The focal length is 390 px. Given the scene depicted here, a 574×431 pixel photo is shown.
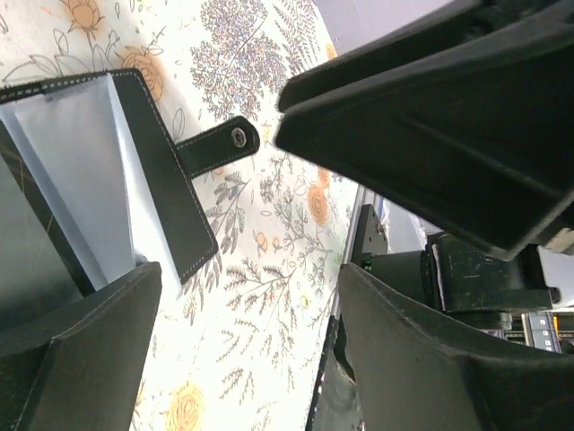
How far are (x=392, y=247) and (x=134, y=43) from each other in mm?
429

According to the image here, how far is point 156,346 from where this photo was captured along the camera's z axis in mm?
173

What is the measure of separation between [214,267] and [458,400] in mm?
169

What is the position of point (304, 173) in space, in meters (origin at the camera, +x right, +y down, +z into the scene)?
(0.015, -0.037, 0.346)

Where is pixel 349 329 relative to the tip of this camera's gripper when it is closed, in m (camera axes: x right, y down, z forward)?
(0.036, 0.019, -0.014)

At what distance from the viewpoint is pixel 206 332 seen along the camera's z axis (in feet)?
0.668

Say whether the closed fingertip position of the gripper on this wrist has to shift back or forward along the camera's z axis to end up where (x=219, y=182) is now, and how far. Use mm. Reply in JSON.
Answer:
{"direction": "forward", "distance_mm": 88}

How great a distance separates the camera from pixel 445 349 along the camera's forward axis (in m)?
0.072

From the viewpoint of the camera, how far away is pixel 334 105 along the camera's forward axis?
0.374ft

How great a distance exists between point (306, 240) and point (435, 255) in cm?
12.4

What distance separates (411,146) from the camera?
119 millimetres

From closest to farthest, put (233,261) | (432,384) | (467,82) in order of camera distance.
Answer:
1. (432,384)
2. (467,82)
3. (233,261)

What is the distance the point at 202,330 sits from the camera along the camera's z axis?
0.660 ft

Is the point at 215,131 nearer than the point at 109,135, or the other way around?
the point at 109,135

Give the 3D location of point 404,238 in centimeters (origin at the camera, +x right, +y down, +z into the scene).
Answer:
(17.5, 3.5, 59.8)

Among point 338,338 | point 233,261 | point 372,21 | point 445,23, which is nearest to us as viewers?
point 445,23

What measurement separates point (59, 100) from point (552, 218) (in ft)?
0.534

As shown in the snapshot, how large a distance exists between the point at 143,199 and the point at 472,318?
289 millimetres

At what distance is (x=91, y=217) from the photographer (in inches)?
5.35

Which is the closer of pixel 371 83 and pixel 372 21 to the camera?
pixel 371 83

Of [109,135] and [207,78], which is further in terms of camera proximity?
[207,78]

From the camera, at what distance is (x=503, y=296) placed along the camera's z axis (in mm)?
313

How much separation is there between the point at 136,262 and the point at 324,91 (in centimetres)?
9.6

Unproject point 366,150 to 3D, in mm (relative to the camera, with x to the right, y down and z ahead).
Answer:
(24, -20, 121)

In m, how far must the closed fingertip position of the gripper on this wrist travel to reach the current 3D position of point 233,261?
0.089

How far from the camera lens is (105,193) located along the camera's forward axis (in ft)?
0.450

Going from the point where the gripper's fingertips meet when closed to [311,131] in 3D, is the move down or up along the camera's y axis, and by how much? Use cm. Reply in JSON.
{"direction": "up", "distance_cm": 4.6}
